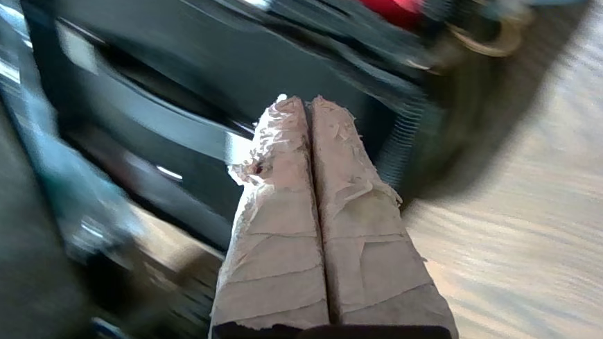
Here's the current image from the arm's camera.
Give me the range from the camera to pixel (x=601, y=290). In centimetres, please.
34.4 cm
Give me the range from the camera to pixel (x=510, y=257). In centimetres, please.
37.6 cm
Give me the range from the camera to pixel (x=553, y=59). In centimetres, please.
28.1 cm
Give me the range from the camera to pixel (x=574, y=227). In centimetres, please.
33.0 cm
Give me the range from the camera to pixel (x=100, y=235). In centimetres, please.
84.3 cm
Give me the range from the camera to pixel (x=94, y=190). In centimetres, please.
77.6 cm
